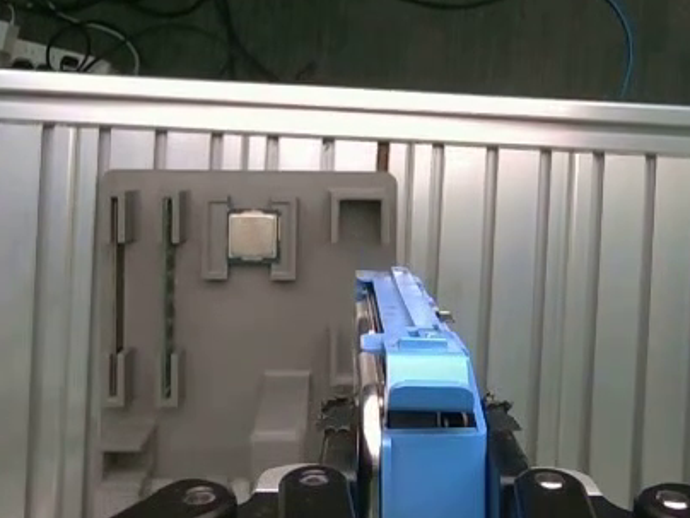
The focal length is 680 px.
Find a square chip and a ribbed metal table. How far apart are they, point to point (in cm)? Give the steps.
Square chip: at (253, 238), depth ≈ 46.1 cm
Ribbed metal table: at (672, 305), depth ≈ 49.6 cm
Difference across the image ≈ 30.7 cm
Depth difference = 49.6 - 46.1 = 3.5 cm
Straight-line distance = sqrt(difference across the image^2 + depth difference^2) = sqrt(30.7^2 + 3.5^2) = 30.9 cm
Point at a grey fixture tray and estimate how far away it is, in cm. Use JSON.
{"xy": [246, 347], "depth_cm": 47.3}
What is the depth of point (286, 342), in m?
0.474
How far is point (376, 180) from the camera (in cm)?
47.8
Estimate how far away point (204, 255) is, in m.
0.462
